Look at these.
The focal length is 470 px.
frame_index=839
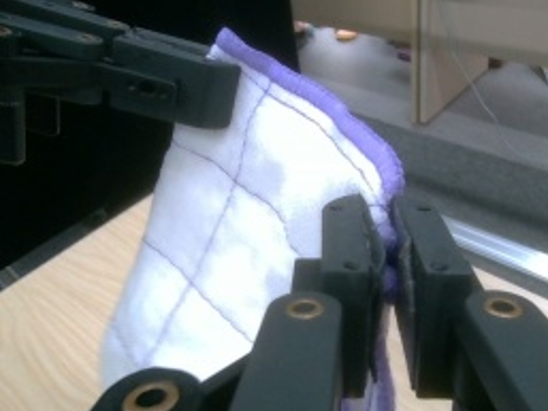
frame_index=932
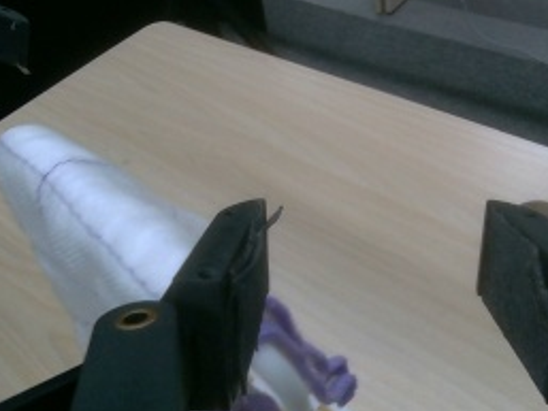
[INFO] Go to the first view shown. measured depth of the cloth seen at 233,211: 15.1 cm
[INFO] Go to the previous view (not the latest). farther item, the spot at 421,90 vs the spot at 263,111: the spot at 421,90
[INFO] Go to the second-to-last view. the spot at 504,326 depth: 6.0 cm
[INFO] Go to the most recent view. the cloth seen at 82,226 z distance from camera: 15.1 cm
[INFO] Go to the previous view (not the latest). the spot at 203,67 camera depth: 15.5 cm
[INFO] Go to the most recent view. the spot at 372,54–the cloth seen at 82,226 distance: 157.1 cm
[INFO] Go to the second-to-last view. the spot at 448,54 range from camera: 172.2 cm
